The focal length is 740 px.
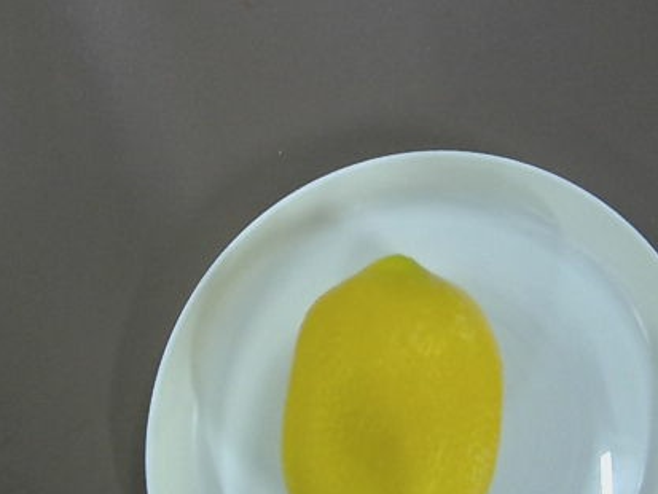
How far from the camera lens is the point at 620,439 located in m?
0.25

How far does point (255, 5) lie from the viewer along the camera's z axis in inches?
9.83

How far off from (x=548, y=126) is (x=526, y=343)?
7.5 centimetres

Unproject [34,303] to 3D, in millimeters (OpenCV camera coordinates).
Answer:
(-97, 19, 244)

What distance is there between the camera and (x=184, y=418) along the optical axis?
0.782 ft

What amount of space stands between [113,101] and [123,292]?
6.4cm

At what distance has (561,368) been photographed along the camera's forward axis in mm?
253

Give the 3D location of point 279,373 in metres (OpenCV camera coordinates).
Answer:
(-0.016, 0.042, 0.246)

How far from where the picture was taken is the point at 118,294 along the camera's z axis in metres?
0.25

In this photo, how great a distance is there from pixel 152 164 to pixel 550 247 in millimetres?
137

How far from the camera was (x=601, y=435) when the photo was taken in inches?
9.95

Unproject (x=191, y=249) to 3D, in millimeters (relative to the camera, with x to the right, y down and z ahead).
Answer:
(-46, 1, 248)

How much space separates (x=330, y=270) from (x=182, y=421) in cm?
6.8

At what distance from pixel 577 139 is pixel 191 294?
142 mm

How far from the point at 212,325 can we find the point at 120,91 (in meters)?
0.08

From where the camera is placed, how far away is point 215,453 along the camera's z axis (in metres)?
0.24

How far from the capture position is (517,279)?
0.25 meters

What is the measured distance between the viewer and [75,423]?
0.24 m
